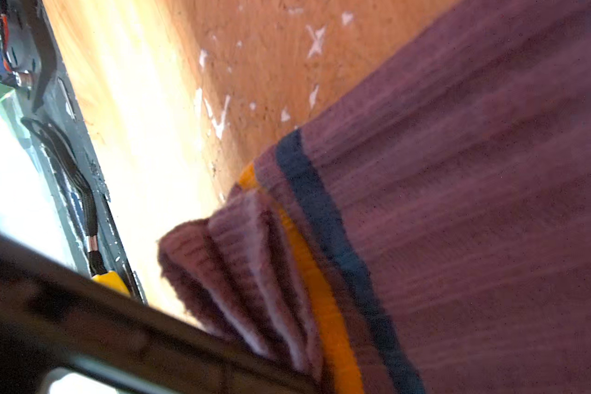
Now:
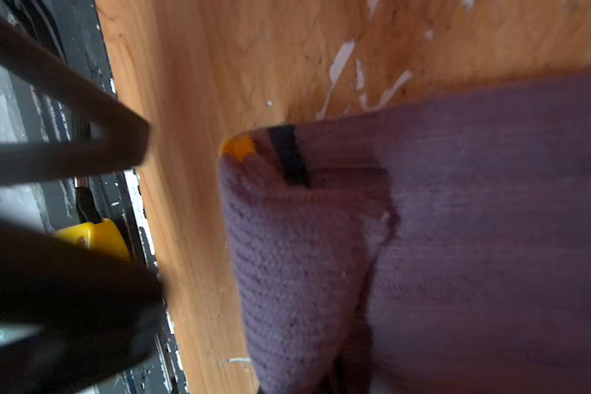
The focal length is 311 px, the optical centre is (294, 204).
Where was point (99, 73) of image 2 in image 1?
[94, 164]
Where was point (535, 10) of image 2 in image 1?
[266, 37]
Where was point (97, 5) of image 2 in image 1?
[84, 118]
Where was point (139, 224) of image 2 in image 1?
[132, 269]
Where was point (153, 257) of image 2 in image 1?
[144, 293]
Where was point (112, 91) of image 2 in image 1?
[102, 174]
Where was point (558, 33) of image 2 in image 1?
[279, 46]
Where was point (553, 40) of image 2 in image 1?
[279, 50]
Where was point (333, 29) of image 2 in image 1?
[189, 85]
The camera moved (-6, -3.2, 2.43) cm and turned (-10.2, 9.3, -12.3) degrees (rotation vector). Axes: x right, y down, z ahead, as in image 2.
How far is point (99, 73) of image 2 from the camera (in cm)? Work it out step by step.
Same point in image 1: (94, 164)
Lens distortion: small, but non-square pixels can throw off triangulation
Estimated depth ≈ 15.7 cm
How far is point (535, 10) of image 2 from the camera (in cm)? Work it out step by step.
Same point in image 1: (266, 37)
Lens distortion: small, but non-square pixels can throw off triangulation
Estimated depth ≈ 6.3 cm
